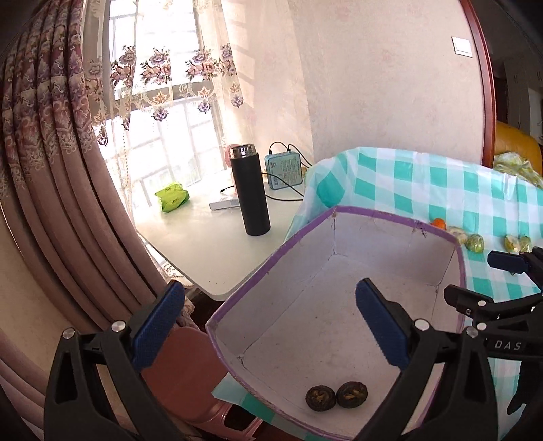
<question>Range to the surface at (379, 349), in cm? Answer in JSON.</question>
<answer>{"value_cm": 23.8}</answer>
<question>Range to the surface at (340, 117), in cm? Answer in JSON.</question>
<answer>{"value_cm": 91.1}</answer>
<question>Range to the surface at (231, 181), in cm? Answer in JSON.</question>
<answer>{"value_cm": 93.3}</answer>
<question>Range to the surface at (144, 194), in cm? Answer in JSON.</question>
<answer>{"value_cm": 95.6}</answer>
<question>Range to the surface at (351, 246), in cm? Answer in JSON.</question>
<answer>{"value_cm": 39.7}</answer>
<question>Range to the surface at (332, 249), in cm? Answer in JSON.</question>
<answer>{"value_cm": 42.2}</answer>
